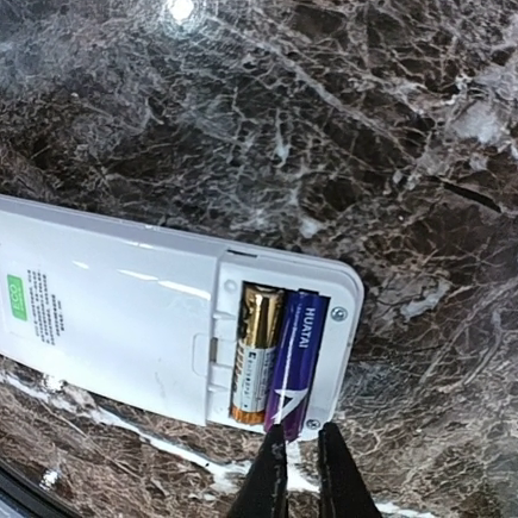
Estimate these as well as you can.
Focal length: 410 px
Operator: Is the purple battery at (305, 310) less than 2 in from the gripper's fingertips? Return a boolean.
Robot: true
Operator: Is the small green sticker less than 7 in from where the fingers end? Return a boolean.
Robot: true
